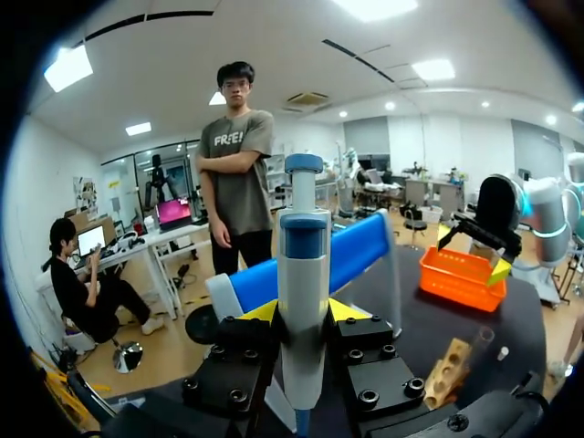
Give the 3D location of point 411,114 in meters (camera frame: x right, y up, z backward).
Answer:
(3.021, 3.095, -3.977)

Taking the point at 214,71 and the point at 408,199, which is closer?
the point at 214,71

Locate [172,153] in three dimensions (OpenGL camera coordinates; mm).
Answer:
(-3600, 2088, -4285)

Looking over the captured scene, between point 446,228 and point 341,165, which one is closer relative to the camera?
point 446,228

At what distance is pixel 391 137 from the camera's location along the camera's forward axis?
4.72 m

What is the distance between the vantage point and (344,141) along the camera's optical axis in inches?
240.65

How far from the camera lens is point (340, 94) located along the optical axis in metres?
3.27

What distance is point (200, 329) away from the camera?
0.86 meters

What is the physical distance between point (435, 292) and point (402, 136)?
214.27 inches

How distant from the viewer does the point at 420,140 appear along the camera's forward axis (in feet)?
13.45

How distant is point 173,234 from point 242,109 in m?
1.10

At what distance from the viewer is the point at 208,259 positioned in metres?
2.55

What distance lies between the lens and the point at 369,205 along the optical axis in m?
3.15

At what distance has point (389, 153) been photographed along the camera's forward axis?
16.390 feet

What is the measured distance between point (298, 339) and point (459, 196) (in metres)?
4.02

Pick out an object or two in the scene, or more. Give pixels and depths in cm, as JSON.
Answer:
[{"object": "pipette", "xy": [304, 265], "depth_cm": 7.5}]

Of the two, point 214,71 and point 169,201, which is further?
point 214,71

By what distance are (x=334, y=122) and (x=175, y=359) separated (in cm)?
684.3
